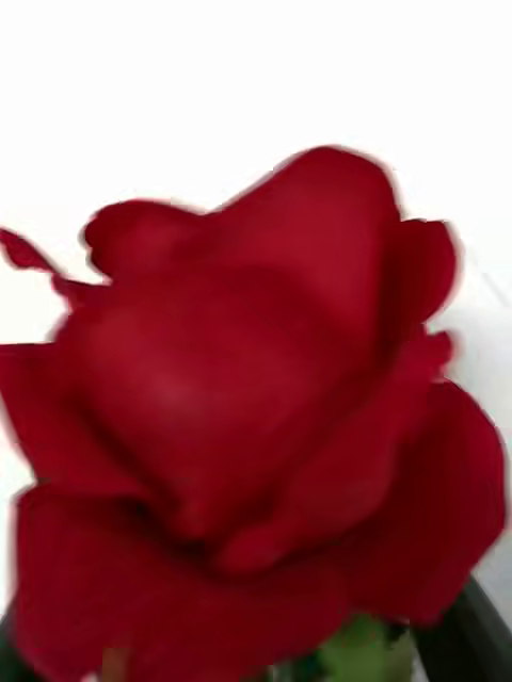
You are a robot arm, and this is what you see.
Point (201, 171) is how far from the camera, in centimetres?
13.3
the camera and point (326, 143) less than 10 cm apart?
no
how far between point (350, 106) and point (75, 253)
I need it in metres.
0.100
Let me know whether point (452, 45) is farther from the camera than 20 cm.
no
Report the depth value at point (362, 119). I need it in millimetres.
134
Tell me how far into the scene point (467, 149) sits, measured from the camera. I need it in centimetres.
13.0
